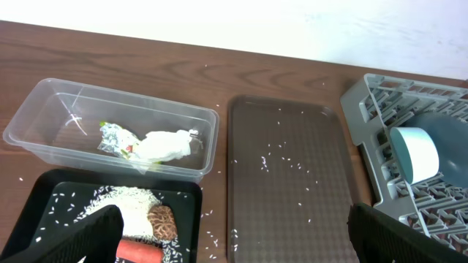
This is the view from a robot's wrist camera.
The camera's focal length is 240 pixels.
<question>Should the jaws be shifted right to match up with the carrot located at [137, 252]? Return a boolean.</question>
<answer>False</answer>
<question>tcp to the carrot located at [137, 252] along the approach axis, how far</question>
<answer>0.173 meters or so.</answer>
<question>camera view, up or down, to get the fingers pointed at the carrot located at [137, 252]</question>
<answer>It has to go down to point at the carrot located at [137, 252].</answer>
